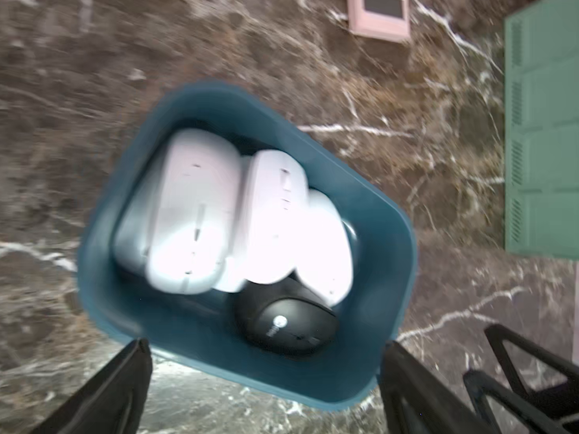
how much do i slide the jaws over and up or down so they're lined up on the white mouse near (194, 210) -> 4 centimetres to the left, then 1 centimetre up
What's the depth to the white mouse near (194, 210)? -> 17 centimetres
